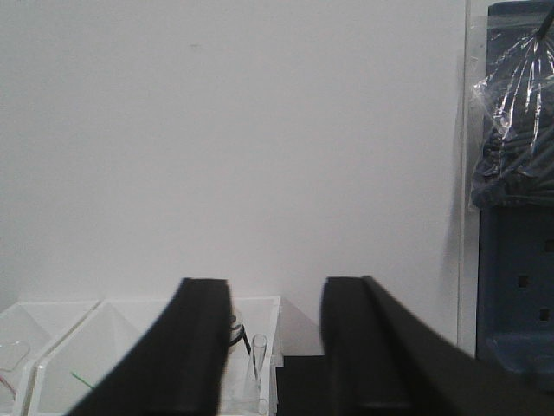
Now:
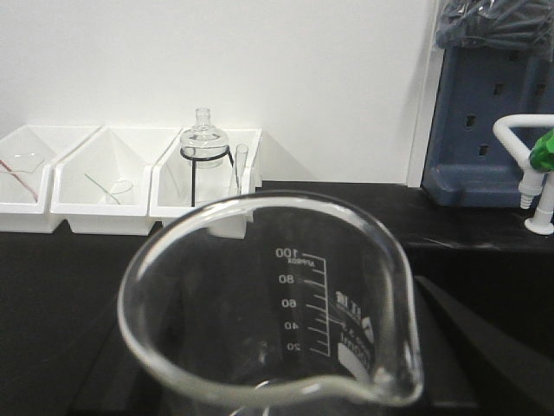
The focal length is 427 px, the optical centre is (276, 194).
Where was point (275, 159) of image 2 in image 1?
[297, 329]
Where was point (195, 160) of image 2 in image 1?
hidden
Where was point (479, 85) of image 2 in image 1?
[527, 242]
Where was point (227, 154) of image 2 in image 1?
[242, 338]
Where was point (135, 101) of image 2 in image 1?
[139, 272]
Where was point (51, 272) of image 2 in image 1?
out of view
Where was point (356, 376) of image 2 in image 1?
out of view
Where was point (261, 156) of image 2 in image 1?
[281, 326]
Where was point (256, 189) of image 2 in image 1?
[277, 371]
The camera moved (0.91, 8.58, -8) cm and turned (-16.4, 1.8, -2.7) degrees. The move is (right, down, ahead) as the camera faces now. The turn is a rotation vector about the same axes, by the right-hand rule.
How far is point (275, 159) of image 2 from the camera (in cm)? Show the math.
In image 1: (297, 329)
Lens distortion: small
With the camera's turn undone = (297, 329) rotated by (16.4, -1.8, 2.7) degrees = (280, 203)
Disparity in y = 203 − 159 = 44 px
Pixels from centre = 203 − 194 = 9 px
Depth = (focal length × move down − pixels from centre × move ahead) / disparity = (427 × 8.58 − 9 × (-8)) / 44 = (3663.66 − (-72)) / 44 = 3735.66 / 44 = 84.9 cm
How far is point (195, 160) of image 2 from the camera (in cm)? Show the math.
In image 1: hidden, so can't triangulate
Estimated depth ≈ 67.1 cm
